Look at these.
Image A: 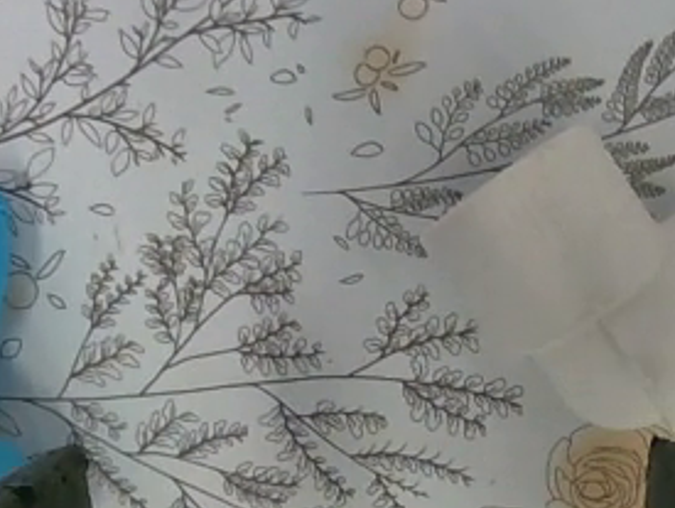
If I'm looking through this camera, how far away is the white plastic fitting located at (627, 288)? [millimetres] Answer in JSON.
{"result_mm": 169}
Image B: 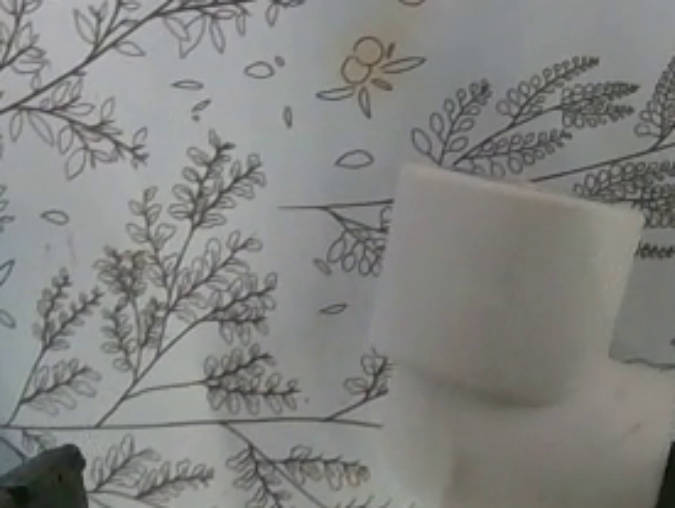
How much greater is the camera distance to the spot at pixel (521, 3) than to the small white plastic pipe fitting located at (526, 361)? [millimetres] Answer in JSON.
{"result_mm": 26}
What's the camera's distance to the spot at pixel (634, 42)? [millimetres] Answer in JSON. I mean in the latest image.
{"result_mm": 160}
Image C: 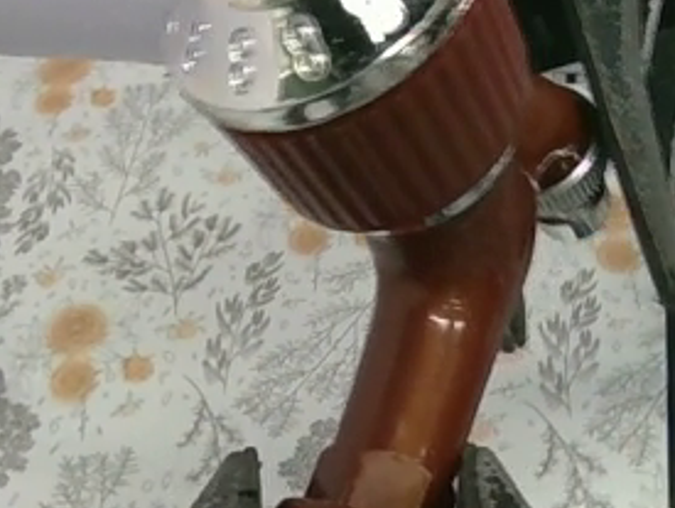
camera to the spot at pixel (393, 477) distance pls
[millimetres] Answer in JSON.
{"result_mm": 124}
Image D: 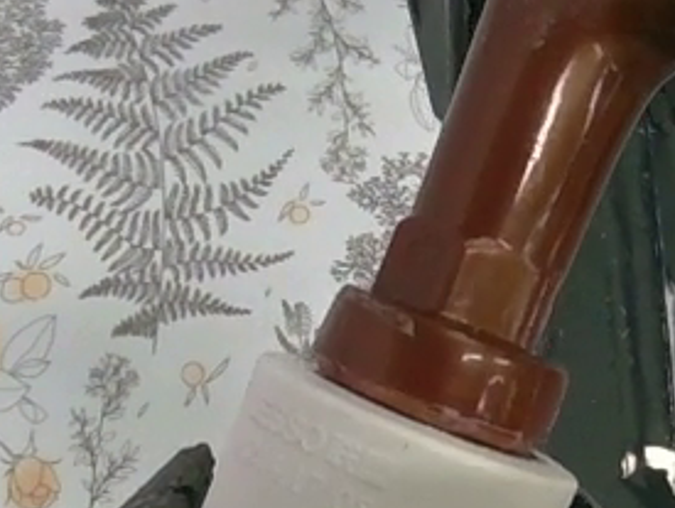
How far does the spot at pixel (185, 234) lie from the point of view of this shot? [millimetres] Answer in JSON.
{"result_mm": 364}
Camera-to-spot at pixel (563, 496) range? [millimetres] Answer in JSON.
{"result_mm": 102}
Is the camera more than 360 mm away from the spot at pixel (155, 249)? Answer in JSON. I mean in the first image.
{"result": false}
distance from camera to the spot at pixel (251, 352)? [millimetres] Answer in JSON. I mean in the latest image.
{"result_mm": 346}
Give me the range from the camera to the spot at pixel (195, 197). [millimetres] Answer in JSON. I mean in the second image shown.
{"result_mm": 183}
